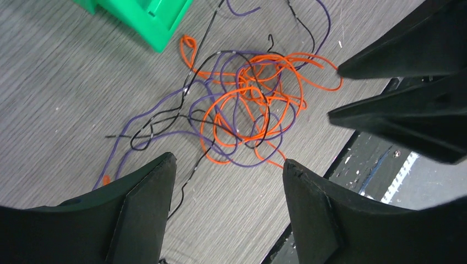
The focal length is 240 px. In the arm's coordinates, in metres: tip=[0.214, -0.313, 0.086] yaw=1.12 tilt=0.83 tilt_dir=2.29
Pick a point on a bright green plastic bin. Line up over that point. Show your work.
Bright green plastic bin: pixel (153, 16)
Spot straight below the gripper: (196, 143)
Error right in the picture ≈ -0.040 m
Error up in the picture ≈ 0.090 m
Picture right, in the arm's axes = (cos(yaw), sin(yaw)) = (cos(1.12), sin(1.12)) = (0.436, 0.900)
Picture up, in the arm's axes = (-sin(yaw), cos(yaw)) = (-0.900, 0.436)
Move = error right × picture right + error up × picture up = -0.040 × (0.436, 0.900) + 0.090 × (-0.900, 0.436) = (-0.098, 0.003) m
Goal = tip + move = (0.214, -0.313) + (-0.098, 0.003) = (0.116, -0.310) m
Distance to move = √((-0.098)² + 0.003²) = 0.098 m
Already lined up (within 0.02 m)? 0.098 ≥ 0.02, so no
